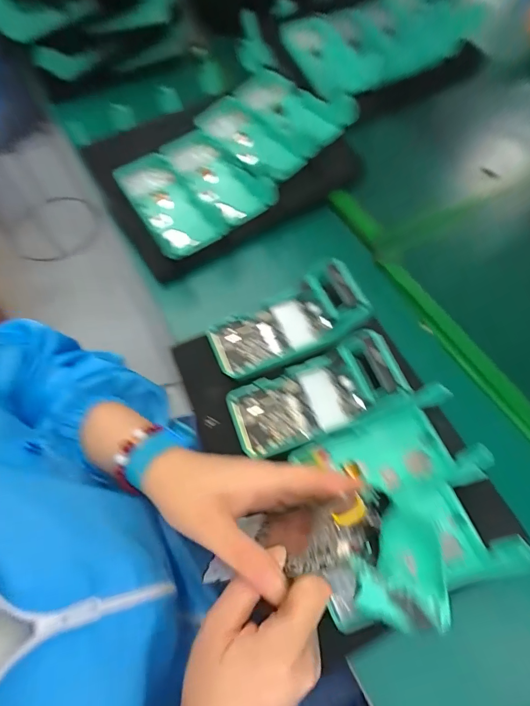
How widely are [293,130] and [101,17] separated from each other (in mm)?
379

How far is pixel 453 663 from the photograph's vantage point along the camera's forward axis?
0.43m

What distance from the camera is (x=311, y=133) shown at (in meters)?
0.53

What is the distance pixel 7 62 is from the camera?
2.169 feet

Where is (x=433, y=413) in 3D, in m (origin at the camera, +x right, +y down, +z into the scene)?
(0.173, 0.062, 0.378)

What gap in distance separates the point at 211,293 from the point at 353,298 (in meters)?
1.10

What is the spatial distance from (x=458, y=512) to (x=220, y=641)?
0.25m

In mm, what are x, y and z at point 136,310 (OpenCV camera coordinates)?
(-548, -182, 1570)

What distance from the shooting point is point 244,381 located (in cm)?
40.5

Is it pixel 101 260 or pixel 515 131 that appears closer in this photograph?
pixel 515 131

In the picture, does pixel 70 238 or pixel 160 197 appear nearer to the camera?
pixel 160 197

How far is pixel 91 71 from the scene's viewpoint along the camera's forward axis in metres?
0.63

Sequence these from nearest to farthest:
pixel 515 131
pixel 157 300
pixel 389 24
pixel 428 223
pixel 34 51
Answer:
pixel 428 223, pixel 34 51, pixel 389 24, pixel 515 131, pixel 157 300

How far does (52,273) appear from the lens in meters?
1.47

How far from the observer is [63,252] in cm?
142.5

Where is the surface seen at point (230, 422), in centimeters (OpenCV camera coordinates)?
(-3.7, 7.6, 40.0)

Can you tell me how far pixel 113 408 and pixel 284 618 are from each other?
8.37 inches

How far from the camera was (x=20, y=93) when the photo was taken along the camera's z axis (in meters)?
0.75

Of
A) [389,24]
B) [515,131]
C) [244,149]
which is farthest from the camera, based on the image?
[515,131]

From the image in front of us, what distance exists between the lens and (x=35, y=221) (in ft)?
4.42

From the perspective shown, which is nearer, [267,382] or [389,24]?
[267,382]

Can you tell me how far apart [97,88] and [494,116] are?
0.75m

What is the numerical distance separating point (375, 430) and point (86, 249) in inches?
54.74
